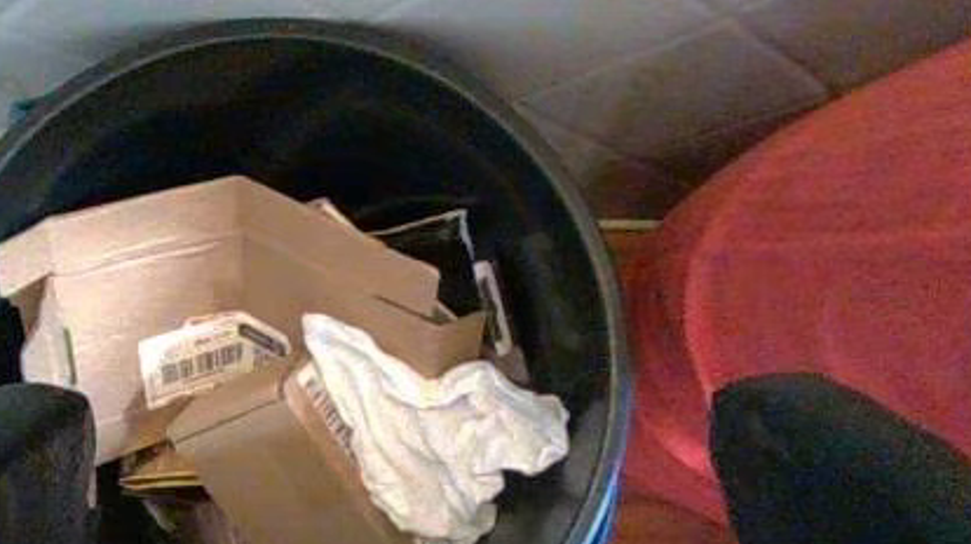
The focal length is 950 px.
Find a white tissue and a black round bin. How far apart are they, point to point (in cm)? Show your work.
White tissue: pixel (439, 442), depth ≈ 47.2 cm
Black round bin: pixel (334, 92), depth ≈ 43.8 cm
Gap in the image plane ≈ 17.2 cm
Depth gap = 47.2 - 43.8 = 3.4 cm
Straight-line distance = √(gap in the image plane² + depth gap²) = √(17.2² + 3.4²) = 17.5 cm
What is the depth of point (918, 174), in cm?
25.2
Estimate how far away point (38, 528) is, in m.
0.086
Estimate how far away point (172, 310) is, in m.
0.505
